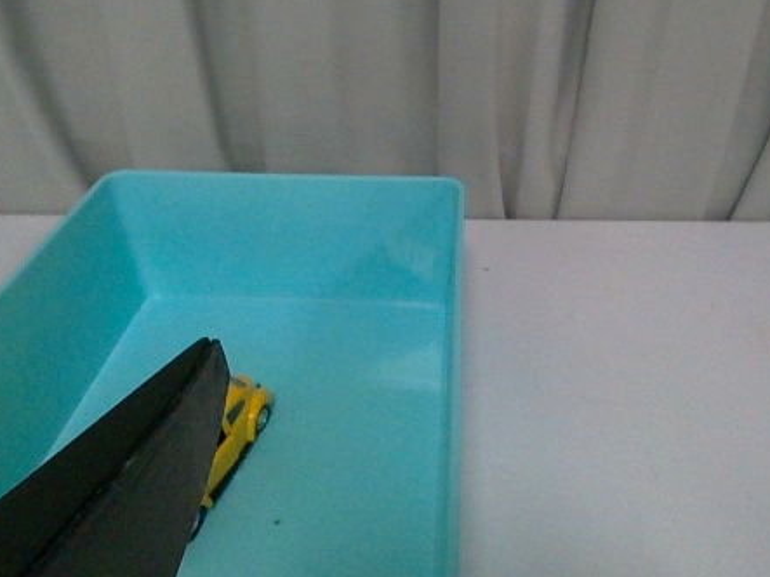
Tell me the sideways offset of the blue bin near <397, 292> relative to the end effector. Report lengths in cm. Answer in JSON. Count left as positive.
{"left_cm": 3.3}
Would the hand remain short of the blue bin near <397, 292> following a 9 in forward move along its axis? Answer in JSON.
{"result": true}
